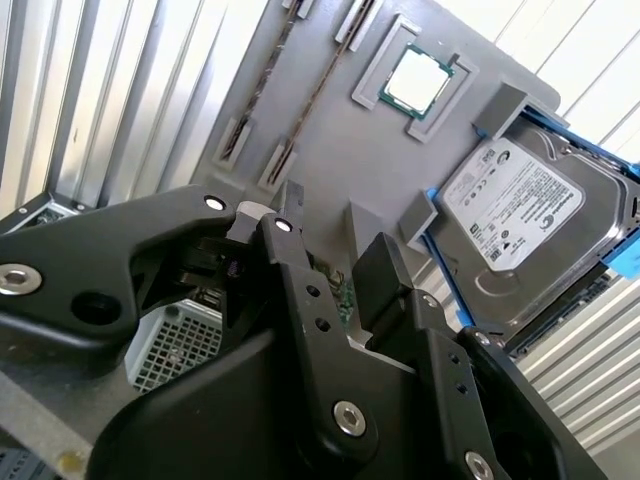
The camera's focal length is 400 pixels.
[request] Could you estimate the x, y, z coordinates of the square silver processor chip relative to the camera? I'd like them in cm, and the axes are x right, y down, z forward.
[reply] (6.6, -10.5, 26.0)
[request] Give the position of the hard drive in the camera frame (x right, y down, z forward), in cm.
[reply] (11.6, -1.6, 21.1)
